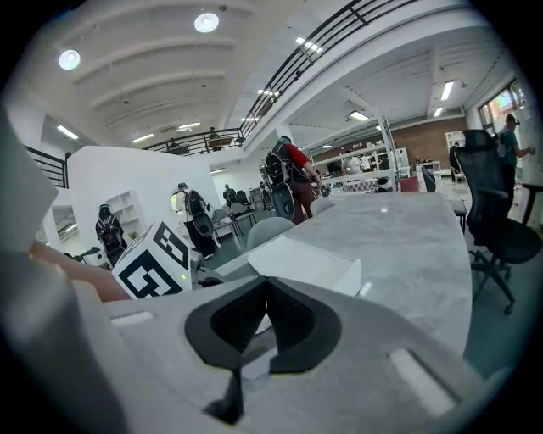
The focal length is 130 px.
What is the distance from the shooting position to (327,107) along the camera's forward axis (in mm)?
2505

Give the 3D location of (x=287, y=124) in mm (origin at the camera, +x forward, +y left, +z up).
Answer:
(2845, -432, 2310)

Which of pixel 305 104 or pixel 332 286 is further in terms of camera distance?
pixel 305 104

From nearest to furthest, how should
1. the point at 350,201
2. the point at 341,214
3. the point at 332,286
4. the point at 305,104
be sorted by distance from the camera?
the point at 332,286 < the point at 341,214 < the point at 350,201 < the point at 305,104

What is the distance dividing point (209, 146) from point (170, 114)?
229.1 centimetres

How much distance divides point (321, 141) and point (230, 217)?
268.9 centimetres

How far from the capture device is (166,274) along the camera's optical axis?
0.100 m

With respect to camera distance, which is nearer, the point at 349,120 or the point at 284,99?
the point at 284,99

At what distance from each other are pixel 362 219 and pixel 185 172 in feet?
11.101

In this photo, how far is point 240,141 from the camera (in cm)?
443.2

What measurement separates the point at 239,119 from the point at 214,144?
1.387 metres

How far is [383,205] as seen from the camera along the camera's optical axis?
56.6cm

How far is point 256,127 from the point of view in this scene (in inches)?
135.03

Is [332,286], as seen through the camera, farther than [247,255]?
No

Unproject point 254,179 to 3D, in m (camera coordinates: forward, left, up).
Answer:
(5.004, 0.608, 1.434)

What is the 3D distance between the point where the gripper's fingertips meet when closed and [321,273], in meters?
0.158

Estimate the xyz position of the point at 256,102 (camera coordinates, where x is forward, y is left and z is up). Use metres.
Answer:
(3.157, 0.411, 3.450)

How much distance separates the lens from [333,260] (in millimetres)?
234

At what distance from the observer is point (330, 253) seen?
0.256m

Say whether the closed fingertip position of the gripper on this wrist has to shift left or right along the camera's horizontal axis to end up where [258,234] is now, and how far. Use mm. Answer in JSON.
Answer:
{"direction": "left", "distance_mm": 56}

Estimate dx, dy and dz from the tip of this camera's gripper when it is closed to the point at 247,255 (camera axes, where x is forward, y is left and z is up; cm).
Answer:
(42.6, 9.1, -12.1)

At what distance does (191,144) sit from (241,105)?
224.6cm

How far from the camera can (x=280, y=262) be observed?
291mm

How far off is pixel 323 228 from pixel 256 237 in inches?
13.25

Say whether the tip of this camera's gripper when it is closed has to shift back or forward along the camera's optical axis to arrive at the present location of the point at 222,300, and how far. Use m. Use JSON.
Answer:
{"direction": "back", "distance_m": 0.045}

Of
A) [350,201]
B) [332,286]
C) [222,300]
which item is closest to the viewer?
[222,300]

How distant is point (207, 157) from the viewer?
390.4cm
